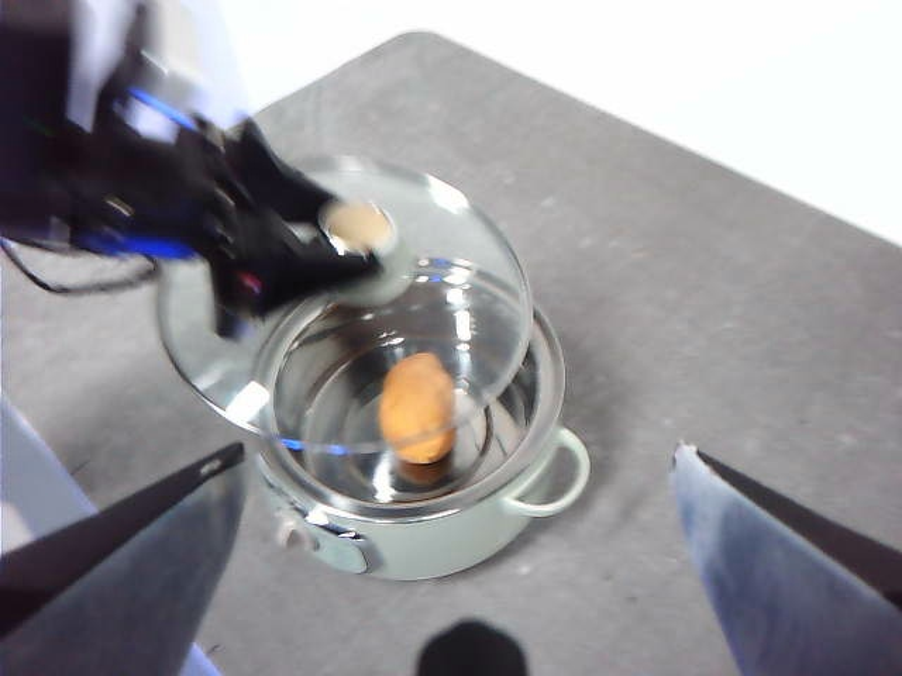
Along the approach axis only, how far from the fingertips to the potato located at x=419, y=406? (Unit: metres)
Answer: ~0.329 metres
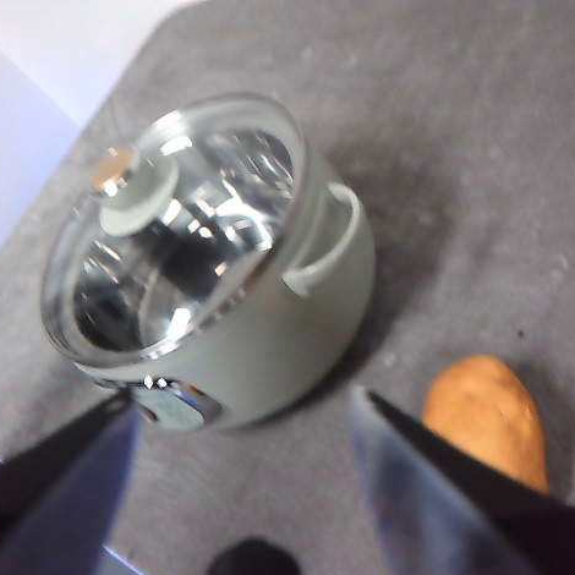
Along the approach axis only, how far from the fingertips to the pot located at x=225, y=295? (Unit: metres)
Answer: ~0.189 metres
